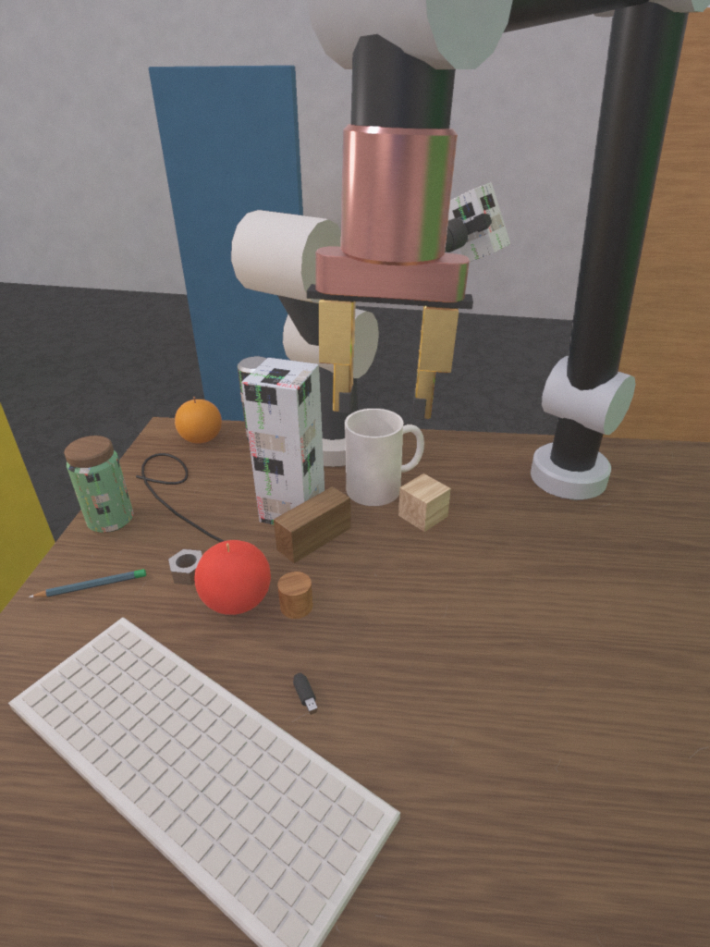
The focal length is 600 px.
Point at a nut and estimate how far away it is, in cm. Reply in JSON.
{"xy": [182, 562], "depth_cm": 72.8}
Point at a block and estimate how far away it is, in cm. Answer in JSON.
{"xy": [312, 524], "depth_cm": 73.1}
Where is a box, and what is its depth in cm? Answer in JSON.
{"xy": [284, 435], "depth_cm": 70.9}
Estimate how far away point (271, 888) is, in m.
0.434
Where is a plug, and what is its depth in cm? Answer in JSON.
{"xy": [305, 692], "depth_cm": 57.3}
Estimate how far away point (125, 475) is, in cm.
89.8
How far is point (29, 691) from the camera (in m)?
0.575
